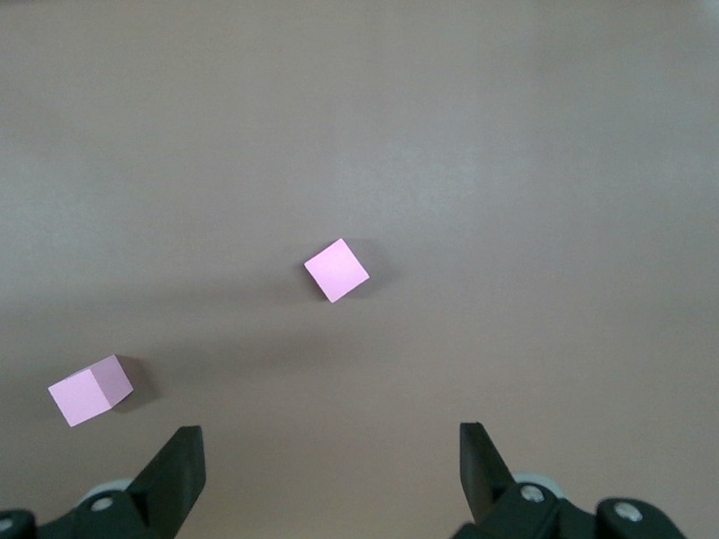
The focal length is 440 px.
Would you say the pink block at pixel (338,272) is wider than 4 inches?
no

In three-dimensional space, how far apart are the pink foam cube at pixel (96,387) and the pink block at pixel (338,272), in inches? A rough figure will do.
About 14 inches, straight-line.

